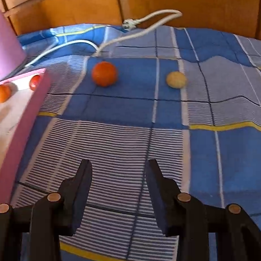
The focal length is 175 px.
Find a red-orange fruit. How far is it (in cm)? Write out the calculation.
Pixel: (103, 74)
Opposite edges: (91, 73), (117, 74)
Size in the image = √((117 − 91)² + (74 − 73)²) = 26 px
Real size ≈ 4.1 cm
Depth = focal length × real size / size in the image = 175 × 4.1 / 26 = 27.6 cm
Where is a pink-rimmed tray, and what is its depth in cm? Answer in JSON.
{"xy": [24, 126], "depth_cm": 20.9}
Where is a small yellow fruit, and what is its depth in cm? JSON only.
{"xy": [175, 80], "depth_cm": 24.3}
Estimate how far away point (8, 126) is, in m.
0.24
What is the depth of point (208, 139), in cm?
18.1
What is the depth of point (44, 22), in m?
0.45
